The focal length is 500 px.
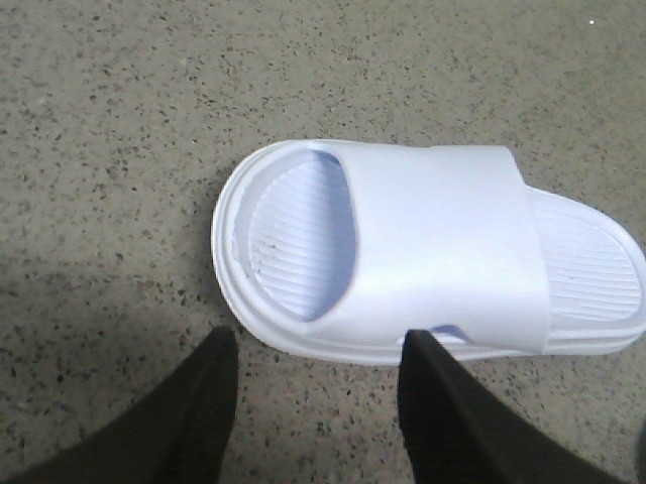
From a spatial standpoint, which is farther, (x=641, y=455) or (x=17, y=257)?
(x=641, y=455)

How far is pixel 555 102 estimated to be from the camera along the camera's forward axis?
1.154ft

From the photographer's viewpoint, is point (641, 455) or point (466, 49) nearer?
point (641, 455)

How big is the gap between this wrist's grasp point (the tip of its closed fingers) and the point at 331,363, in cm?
9.3

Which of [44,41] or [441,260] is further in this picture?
[44,41]

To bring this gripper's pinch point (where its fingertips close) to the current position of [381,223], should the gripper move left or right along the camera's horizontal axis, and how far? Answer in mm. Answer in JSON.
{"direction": "right", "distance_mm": 22}

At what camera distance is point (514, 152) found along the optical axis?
1.017ft

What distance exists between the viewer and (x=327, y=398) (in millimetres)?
199

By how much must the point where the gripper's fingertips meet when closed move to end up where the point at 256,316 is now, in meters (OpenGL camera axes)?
(-0.023, 0.001, -0.055)

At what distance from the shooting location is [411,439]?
0.344 feet

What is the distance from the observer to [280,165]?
0.658 ft

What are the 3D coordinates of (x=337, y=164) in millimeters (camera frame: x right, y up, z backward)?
(6, 24, -211)

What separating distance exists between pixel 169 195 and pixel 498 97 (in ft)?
0.739

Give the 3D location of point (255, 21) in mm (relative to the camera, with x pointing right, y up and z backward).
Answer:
(-35, 105, -261)

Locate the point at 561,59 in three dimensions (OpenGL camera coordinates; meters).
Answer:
(0.179, 0.122, -0.378)

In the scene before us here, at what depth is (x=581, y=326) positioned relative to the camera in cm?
23.5

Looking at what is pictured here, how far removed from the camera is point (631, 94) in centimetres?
40.3

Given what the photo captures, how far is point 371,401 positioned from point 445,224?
0.080 metres

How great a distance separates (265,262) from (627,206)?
0.277 meters

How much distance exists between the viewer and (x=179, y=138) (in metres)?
0.215

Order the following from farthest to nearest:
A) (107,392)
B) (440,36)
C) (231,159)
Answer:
(440,36) > (231,159) > (107,392)

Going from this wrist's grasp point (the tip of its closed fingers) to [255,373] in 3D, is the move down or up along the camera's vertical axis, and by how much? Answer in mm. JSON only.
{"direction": "down", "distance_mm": 25}

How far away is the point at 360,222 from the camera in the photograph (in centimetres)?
18.4

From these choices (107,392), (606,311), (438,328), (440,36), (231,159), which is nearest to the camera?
(107,392)

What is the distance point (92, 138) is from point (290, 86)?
99mm

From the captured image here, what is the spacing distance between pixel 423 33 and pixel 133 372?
259mm

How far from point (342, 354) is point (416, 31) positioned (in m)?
0.217
